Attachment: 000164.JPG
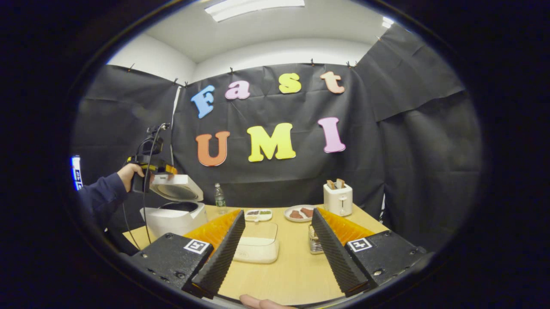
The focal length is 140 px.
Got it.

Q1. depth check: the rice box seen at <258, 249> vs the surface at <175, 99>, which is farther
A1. the surface at <175, 99>

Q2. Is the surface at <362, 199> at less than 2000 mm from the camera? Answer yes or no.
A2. yes

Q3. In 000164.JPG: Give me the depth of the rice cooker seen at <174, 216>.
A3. approx. 312 mm

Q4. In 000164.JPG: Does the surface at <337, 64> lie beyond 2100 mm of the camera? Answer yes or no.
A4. no

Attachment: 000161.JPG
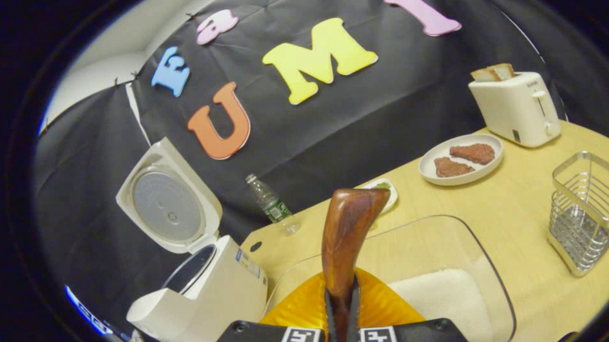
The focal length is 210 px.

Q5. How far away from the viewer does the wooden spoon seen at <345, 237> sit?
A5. approx. 95 mm

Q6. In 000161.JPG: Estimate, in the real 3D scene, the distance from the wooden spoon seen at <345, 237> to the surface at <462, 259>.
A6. approx. 214 mm

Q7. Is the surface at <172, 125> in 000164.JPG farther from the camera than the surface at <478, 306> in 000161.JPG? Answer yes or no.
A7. yes

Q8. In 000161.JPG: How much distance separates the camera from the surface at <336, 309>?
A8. approx. 92 mm

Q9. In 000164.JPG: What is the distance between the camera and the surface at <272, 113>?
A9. approx. 1053 mm

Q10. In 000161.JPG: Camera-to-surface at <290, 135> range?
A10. approx. 743 mm

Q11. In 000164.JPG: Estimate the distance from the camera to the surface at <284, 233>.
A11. approx. 512 mm

